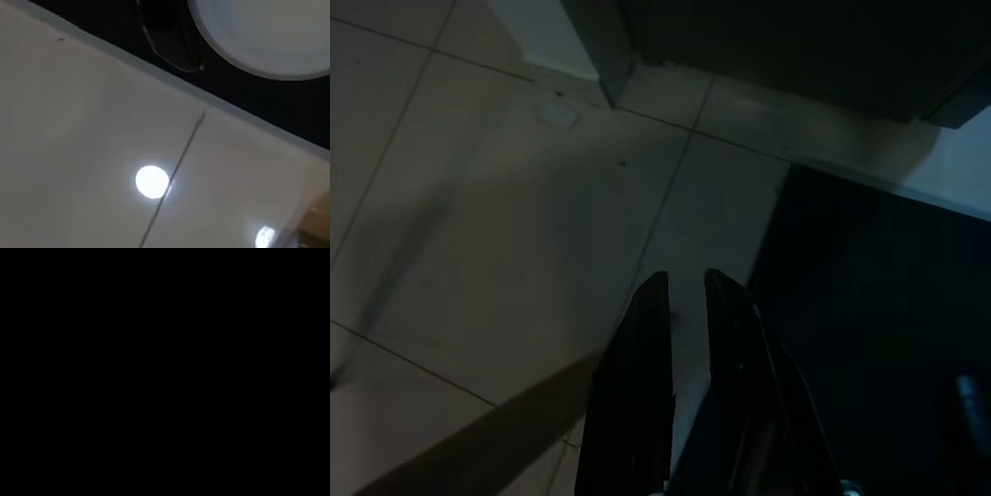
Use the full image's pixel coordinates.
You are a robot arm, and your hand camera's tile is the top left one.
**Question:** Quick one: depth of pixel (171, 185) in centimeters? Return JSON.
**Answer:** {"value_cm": 82.4}

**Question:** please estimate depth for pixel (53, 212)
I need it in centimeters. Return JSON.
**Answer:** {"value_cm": 87.7}

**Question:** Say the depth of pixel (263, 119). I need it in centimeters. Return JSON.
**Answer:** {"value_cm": 76.2}

